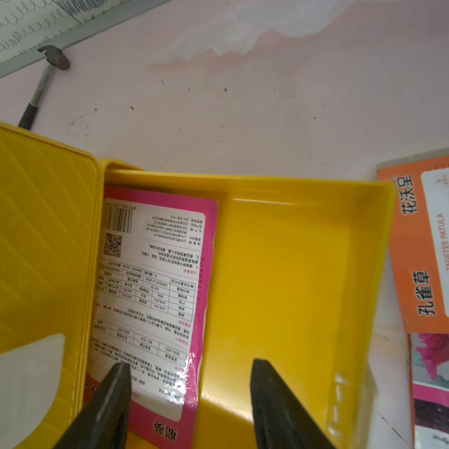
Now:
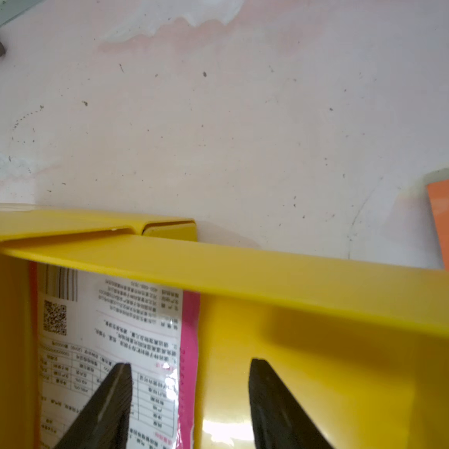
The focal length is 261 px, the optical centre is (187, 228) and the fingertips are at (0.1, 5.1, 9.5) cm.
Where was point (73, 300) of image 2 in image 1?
[127, 232]
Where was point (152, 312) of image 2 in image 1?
[184, 234]
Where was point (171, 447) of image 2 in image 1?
[190, 330]
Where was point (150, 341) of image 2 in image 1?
[181, 254]
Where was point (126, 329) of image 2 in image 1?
[164, 248]
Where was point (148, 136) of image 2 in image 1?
[179, 133]
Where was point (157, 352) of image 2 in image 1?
[185, 261]
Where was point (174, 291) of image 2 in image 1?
[199, 219]
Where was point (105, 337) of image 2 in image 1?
[149, 256]
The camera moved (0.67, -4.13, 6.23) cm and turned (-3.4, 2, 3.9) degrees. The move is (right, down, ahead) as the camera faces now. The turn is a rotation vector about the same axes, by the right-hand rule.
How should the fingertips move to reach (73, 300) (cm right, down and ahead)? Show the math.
Match in image 1: (127, 232)
Lens distortion: small
With the camera's turn undone = (127, 232) rotated by (3.4, -2, -3.9) degrees = (117, 221)
Parallax in y = 221 - 300 = -79 px
Pixels from centre = 221 - 228 = -7 px
Depth = (focal length * move down - pixels from centre * move ahead) / parallax = (261 * (-4.13) - (-7) * 6.23) / (-79) = (-1077.93 - (-43.61)) / (-79) = -1034.32 / (-79) = 13.1 cm
Right of the camera: about -5.8 cm
Down from the camera: about 3.4 cm
Offset = (right, down, depth) - fingertips = (-5.8, 3.4, 13.1) - (0.1, 5.1, 9.5) = (-5.9, -1.7, 3.6) cm
Between the fingers? no
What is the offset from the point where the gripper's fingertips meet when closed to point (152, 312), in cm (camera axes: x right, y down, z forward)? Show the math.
Match in image 1: (184, 234)
Lens distortion: small
With the camera's turn undone = (184, 234) rotated by (3.4, -2, -3.9) degrees = (175, 219)
Parallax in y = 219 - 312 = -93 px
Pixels from centre = 219 - 228 = -9 px
Depth = (focal length * move down - pixels from centre * move ahead) / parallax = (261 * (-4.13) - (-9) * 6.23) / (-93) = (-1077.93 - (-56.07)) / (-93) = -1021.86 / (-93) = 11.0 cm
Right of the camera: about -1.5 cm
Down from the camera: about 3.3 cm
Offset = (right, down, depth) - fingertips = (-1.5, 3.3, 11.0) - (0.1, 5.1, 9.5) = (-1.6, -1.8, 1.5) cm
Between the fingers? no
